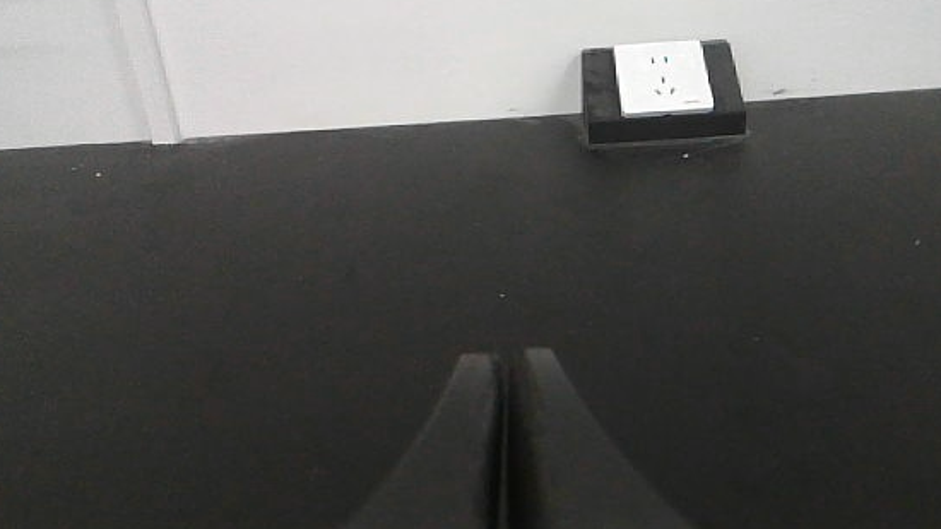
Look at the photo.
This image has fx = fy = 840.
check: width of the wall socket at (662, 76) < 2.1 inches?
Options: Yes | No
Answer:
No
